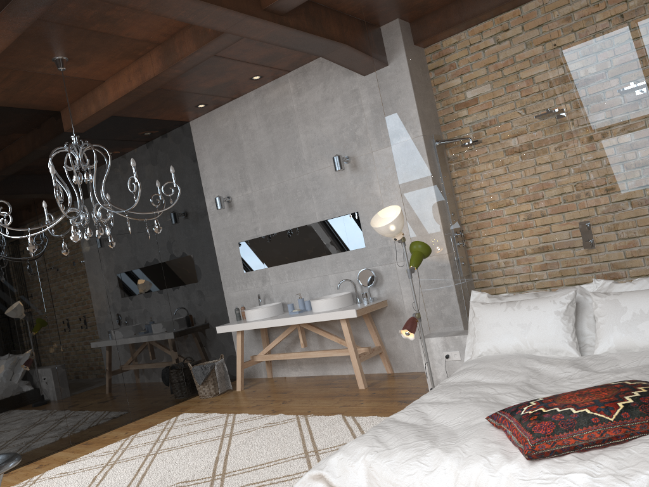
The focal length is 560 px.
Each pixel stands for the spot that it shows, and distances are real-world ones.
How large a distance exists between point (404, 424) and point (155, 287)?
433 centimetres

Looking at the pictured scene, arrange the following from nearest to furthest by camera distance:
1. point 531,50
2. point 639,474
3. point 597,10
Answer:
point 639,474, point 597,10, point 531,50

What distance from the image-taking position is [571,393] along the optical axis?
2.35 meters

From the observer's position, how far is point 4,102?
17.6 ft

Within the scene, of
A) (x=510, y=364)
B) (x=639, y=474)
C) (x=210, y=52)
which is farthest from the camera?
(x=210, y=52)

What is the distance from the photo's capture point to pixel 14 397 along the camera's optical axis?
510 centimetres

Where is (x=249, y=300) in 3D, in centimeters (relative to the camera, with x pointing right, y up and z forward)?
(-93, -70, 692)

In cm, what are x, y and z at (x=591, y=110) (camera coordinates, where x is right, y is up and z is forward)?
(180, 90, 379)

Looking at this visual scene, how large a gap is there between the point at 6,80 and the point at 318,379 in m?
4.17

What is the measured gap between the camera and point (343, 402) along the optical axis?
5.00m

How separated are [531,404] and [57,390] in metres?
4.66

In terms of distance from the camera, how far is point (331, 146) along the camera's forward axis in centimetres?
592

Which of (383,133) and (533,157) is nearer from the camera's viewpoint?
(533,157)

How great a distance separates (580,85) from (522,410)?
2498 millimetres

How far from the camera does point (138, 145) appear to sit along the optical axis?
6593 mm

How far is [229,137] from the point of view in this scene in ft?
22.5

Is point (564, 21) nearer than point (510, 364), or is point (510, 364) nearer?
point (510, 364)

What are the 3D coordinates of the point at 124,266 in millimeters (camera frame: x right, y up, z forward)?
(-2198, -254, 6178)

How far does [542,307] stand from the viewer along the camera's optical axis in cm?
360

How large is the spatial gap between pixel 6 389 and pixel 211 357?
2345 mm

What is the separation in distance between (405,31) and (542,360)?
2784mm

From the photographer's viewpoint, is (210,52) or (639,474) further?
(210,52)

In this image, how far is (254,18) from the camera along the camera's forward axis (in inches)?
158
